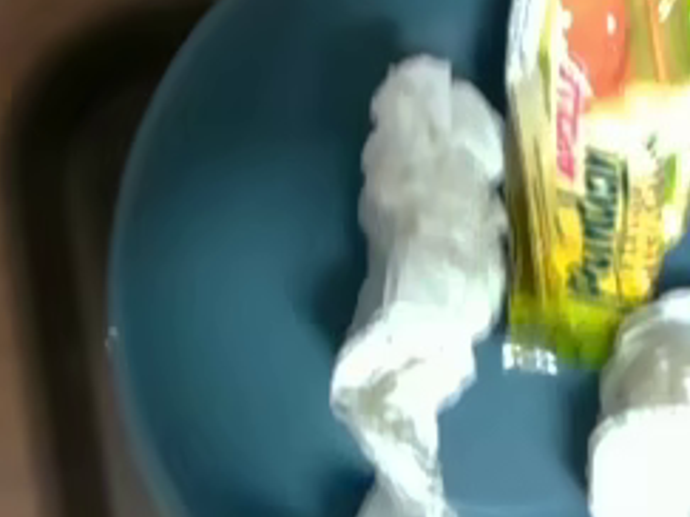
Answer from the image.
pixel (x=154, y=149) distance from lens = 0.211 metres.
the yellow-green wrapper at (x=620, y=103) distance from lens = 0.236 metres.
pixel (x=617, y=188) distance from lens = 0.240 metres.
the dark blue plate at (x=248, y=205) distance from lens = 0.244 metres.
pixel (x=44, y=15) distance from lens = 0.256 metres.
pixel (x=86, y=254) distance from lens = 0.246 metres.
